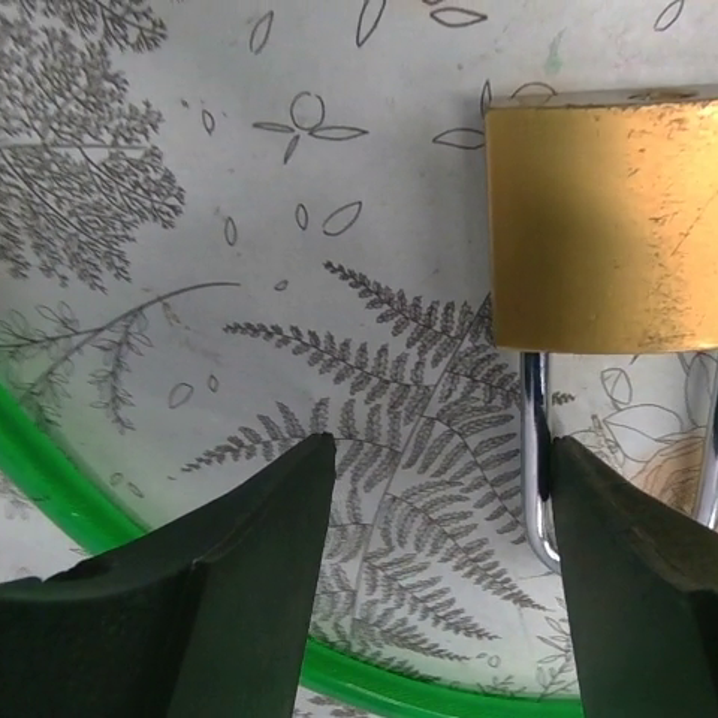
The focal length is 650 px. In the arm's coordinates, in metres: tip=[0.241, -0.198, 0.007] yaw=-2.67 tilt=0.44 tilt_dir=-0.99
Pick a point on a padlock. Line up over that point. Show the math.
Padlock: at (652, 183)
Where the gripper would land: (443, 439)
Gap right in the image ≈ 0.036 m
Gap up in the image ≈ 0.062 m
Image right, in the arm's axes = (cos(yaw), sin(yaw)) = (cos(-2.67), sin(-2.67)) = (-0.891, -0.454)
Image up, in the arm's axes = (-sin(yaw), cos(yaw)) = (0.454, -0.891)
Move = gap right × image right + gap up × image up = 0.036 × (-0.891, -0.454) + 0.062 × (0.454, -0.891) = (-0.004, -0.072) m
Target = tip + move = (0.241, -0.198) + (-0.004, -0.072) = (0.237, -0.270) m
Distance to move = √((-0.004)² + (-0.072)²) = 0.072 m
Lined up before the move (within 0.02 m)? 0.072 ≥ 0.02, so no
